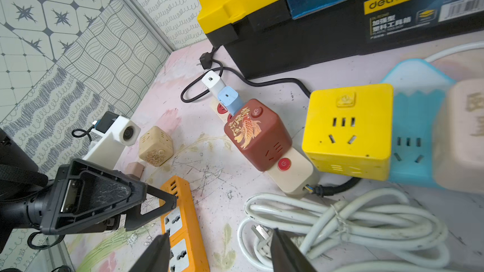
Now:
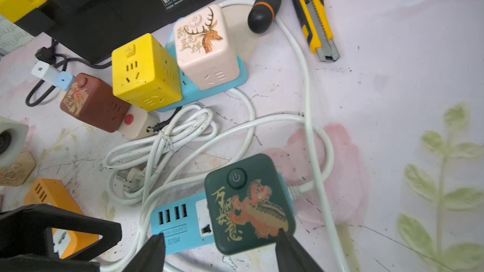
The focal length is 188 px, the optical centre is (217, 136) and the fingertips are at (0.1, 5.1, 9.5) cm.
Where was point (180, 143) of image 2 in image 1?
[365, 242]
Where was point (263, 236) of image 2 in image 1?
out of view
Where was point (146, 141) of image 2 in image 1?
[306, 207]
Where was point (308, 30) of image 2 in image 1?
out of view
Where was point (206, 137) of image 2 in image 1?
[419, 260]
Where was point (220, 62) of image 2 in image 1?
out of view
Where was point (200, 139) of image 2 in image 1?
[405, 257]
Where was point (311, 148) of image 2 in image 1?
out of view
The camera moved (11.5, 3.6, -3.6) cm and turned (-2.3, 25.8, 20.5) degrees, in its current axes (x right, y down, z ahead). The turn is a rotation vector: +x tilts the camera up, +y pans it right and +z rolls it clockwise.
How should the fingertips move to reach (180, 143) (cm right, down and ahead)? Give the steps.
Same point in image 1: (365, 242)
Lens distortion: small
Without the rotation = (365, 242) rotated by (2.3, -25.8, -20.5) degrees = (277, 179)
Parallax in x = 277 − 180 = 97 px
Pixels from centre = 277 − 217 = 60 px
Depth = (focal length × move right − pixels from centre × move ahead) / parallax = (188 × 11.5 − 60 × (-3.6)) / 97 = (2162 − (-216)) / 97 = 2378 / 97 = 24.5 cm
Right of the camera = (x − centre x) × depth / focal length = (180 − 217) × 24.5 / 188 = -4.8 cm
Down from the camera = (y − centre y) × depth / focal length = (143 − 136) × 24.5 / 188 = 0.9 cm
From the fingertips = (right, down, depth) − fingertips = (-4.8, 0.9, 24.5) − (0.1, 5.1, 9.5) = (-4.9, -4.2, 15.0) cm
If I closed now, would that point be between the fingertips? no
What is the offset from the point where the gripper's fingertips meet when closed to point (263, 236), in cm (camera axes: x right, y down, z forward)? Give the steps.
Same point in image 1: out of view, so can't triangulate
Depth ≈ 12.1 cm
Right of the camera ≈ 3.0 cm
Down from the camera ≈ 6.0 cm
From the fingertips = (right, down, depth) − fingertips = (3.0, 6.0, 12.1) − (0.1, 5.1, 9.5) = (2.9, 0.9, 2.6) cm
If I closed now, would that point be between the fingertips? no
